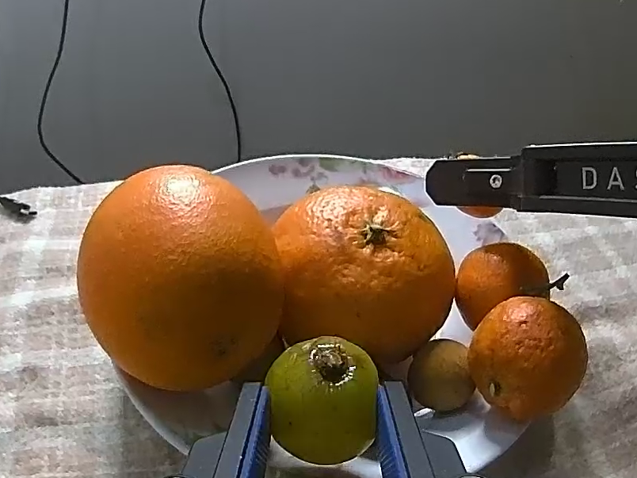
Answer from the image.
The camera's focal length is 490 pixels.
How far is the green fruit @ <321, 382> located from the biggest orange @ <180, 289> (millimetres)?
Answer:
Around 43 mm.
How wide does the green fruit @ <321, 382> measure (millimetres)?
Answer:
26 mm
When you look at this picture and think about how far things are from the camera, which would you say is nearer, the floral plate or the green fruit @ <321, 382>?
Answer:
Looks like the green fruit.
